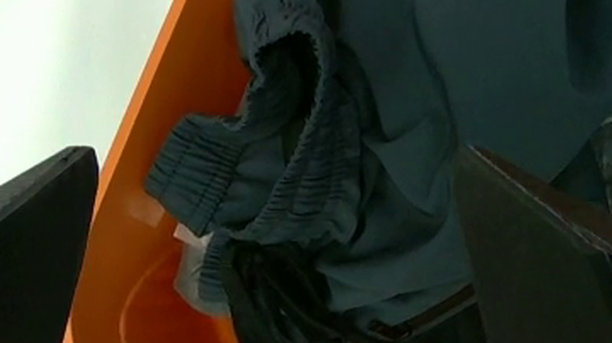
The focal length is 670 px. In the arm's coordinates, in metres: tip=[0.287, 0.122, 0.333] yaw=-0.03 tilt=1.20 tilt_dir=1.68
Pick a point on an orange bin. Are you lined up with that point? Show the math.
Orange bin: pixel (186, 51)
Spot straight below the gripper: (399, 225)
Error right in the image ~ -0.110 m
Error up in the image ~ 0.096 m
Image right, in the arm's axes = (cos(yaw), sin(yaw)) = (cos(-0.03), sin(-0.03)) = (1.000, -0.030)
Image up, in the arm's axes = (-sin(yaw), cos(yaw)) = (0.030, 1.000)
Move = error right * image right + error up * image up = -0.110 * (1.000, -0.030) + 0.096 * (0.030, 1.000) = (-0.107, 0.099) m
Goal = tip + move = (0.287, 0.122) + (-0.107, 0.099) = (0.180, 0.221) m
Distance to move = sqrt((-0.107)**2 + 0.099**2) = 0.146 m
Lined up (within 0.02 m)? 0.146 >= 0.02, so no
